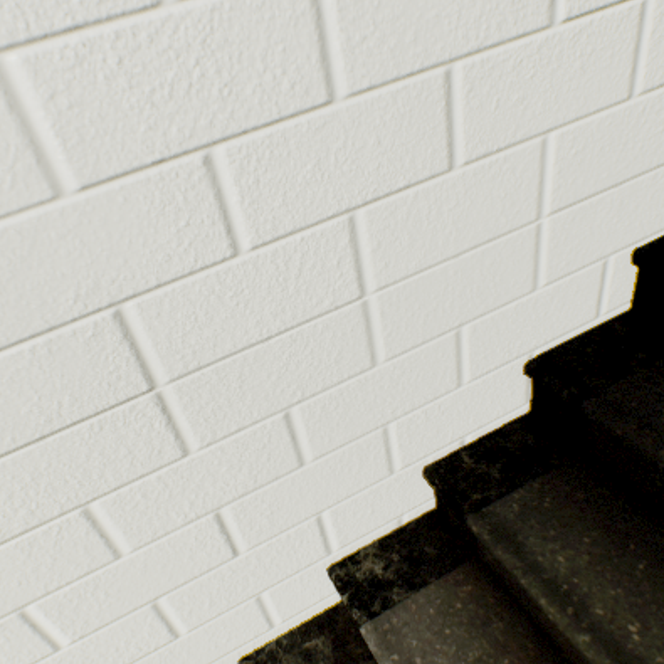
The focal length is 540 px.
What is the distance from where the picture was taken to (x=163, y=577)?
1080 millimetres

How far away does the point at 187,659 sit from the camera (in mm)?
1245

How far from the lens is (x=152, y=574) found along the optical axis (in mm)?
1060

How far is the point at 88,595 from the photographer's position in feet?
3.31

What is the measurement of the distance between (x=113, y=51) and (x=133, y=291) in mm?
310

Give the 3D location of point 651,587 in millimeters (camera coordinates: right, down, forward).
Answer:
(583, 472, 1011)

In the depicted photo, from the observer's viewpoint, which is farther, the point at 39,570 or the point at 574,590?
the point at 574,590

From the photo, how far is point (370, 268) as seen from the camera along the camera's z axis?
97 cm

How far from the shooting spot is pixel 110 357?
808 millimetres

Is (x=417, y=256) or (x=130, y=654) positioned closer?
(x=417, y=256)

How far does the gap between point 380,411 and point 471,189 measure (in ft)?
1.56

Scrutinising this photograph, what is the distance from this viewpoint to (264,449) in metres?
1.05

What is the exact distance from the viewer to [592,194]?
3.75ft

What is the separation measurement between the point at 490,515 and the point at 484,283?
1.65ft

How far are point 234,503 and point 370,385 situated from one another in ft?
1.21

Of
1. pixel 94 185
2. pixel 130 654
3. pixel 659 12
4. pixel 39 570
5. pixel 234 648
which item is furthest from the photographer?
pixel 234 648

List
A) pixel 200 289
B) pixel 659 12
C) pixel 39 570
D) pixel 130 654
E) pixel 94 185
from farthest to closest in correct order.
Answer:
pixel 130 654 → pixel 659 12 → pixel 39 570 → pixel 200 289 → pixel 94 185

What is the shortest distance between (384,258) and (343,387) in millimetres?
270

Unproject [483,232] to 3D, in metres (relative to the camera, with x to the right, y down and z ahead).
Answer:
(0.28, -0.18, 1.05)

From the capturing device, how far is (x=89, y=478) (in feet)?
2.91

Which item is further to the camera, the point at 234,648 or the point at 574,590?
the point at 234,648

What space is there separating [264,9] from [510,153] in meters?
0.51

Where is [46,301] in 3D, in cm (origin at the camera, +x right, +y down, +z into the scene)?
(-40, -4, 73)
